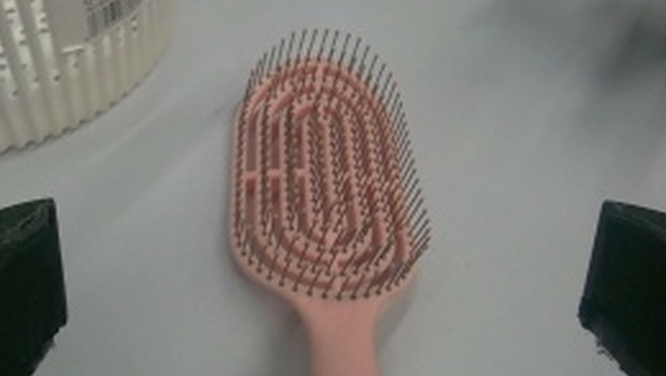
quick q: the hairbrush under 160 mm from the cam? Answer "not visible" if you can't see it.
nope
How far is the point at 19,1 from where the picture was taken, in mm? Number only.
163
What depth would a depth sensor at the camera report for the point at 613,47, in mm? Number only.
343
